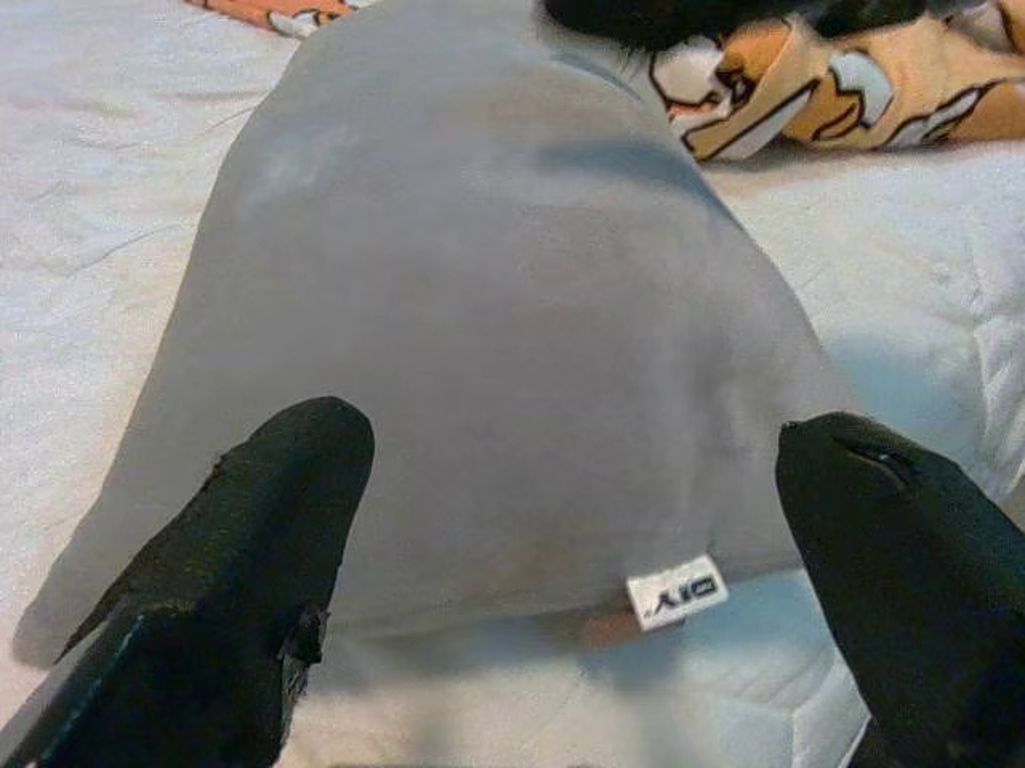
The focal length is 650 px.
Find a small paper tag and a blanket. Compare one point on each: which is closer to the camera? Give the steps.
Small paper tag: pixel (667, 596), depth ≈ 19.2 cm
Blanket: pixel (931, 80), depth ≈ 47.3 cm
Comparison: 19.2 < 47.3
Closer: small paper tag
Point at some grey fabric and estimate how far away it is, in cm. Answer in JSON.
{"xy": [465, 239], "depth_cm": 20.0}
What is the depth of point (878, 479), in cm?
7.8
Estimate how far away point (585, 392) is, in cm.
18.9
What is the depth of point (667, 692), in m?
0.244
